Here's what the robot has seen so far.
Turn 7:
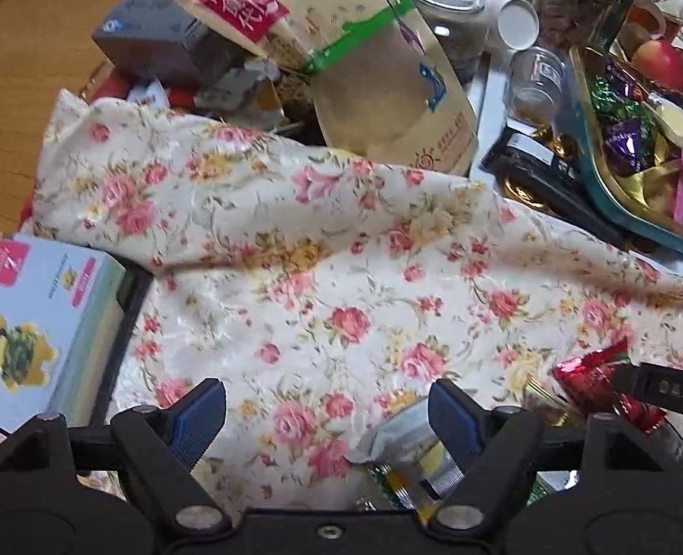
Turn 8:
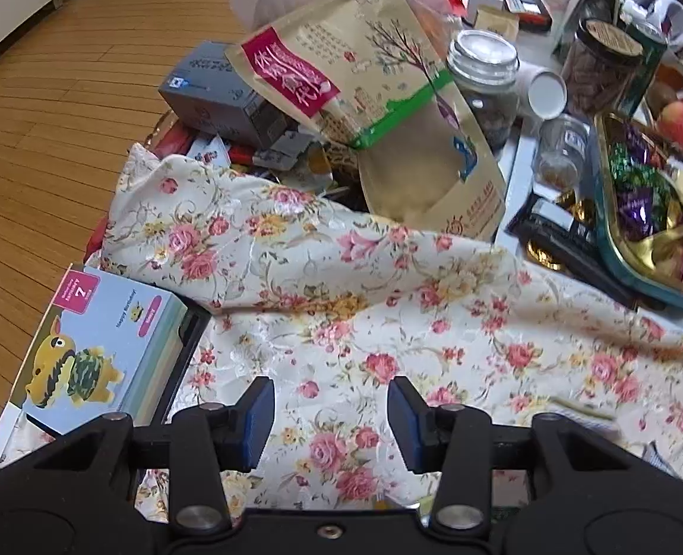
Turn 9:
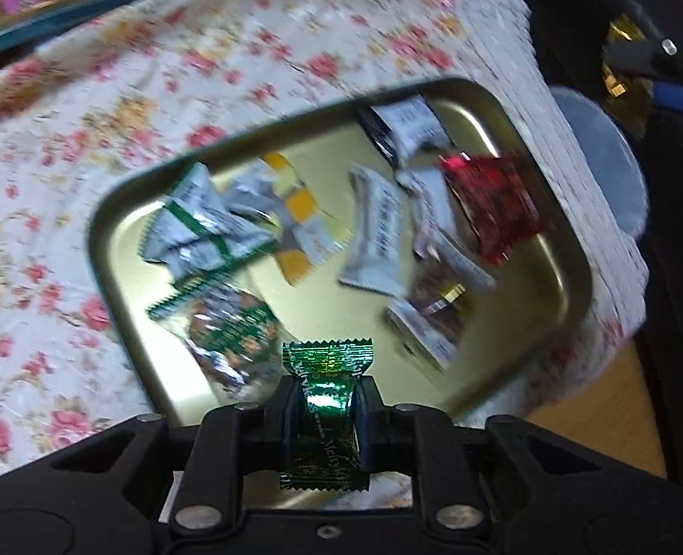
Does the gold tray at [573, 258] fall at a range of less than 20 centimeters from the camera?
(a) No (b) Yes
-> (a)
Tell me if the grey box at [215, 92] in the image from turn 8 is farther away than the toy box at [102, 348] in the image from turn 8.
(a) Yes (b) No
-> (a)
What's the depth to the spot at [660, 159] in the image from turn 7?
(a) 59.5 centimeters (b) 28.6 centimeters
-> (b)
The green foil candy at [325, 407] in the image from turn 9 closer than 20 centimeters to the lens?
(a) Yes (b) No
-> (a)
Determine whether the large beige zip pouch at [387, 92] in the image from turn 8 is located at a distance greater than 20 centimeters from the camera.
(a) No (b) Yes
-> (b)
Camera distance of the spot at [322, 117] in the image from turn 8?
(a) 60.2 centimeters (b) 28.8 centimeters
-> (b)
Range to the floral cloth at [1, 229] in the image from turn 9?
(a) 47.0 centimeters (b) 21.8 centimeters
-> (b)
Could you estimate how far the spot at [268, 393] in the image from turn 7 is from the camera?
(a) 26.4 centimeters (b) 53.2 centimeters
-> (a)
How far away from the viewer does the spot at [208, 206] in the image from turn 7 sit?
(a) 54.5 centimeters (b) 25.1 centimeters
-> (b)
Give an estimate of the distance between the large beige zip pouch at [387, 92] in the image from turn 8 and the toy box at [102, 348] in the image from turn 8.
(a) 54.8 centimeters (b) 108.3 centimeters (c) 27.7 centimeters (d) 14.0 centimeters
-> (c)
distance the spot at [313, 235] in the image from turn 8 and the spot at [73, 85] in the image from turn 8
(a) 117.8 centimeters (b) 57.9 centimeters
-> (a)
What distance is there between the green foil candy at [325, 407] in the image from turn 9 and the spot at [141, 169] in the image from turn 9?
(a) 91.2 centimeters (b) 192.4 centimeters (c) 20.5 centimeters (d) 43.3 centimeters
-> (c)
